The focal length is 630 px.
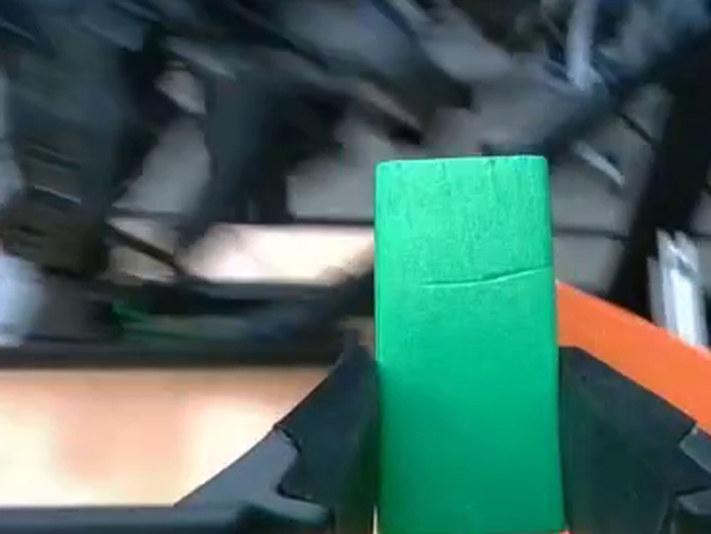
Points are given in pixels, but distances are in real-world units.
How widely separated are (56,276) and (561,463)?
34.0 centimetres

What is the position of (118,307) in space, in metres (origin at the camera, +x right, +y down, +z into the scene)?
(-0.149, 0.026, 0.402)

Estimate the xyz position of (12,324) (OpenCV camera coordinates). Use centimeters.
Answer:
(-20.6, 3.5, 38.7)

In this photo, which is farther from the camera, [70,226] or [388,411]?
[70,226]

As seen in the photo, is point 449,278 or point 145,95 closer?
point 449,278

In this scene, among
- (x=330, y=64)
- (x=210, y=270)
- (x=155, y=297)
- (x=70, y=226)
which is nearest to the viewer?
(x=330, y=64)

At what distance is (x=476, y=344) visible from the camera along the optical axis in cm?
9.5

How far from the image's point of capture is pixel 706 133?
0.349 meters

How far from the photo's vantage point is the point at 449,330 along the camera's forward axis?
3.79 inches

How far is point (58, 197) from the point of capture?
0.311 m

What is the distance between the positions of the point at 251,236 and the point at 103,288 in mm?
181

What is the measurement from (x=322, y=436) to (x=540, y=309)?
4.1cm

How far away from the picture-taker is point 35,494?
1.056ft

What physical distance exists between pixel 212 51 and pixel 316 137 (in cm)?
4.9

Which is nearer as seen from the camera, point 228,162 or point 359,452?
point 359,452

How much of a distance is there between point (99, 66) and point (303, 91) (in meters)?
0.097

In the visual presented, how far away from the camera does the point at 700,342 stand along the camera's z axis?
1.226 feet

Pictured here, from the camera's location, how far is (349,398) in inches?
3.38

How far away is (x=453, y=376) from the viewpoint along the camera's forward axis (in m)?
0.095

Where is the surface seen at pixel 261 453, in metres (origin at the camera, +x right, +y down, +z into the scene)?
(-0.011, 0.021, 0.071)

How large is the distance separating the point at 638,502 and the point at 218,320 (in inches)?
14.64

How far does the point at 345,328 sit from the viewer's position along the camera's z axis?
0.403 m

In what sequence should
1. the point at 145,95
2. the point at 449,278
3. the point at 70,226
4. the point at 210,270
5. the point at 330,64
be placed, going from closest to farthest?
the point at 449,278 < the point at 330,64 < the point at 145,95 < the point at 70,226 < the point at 210,270
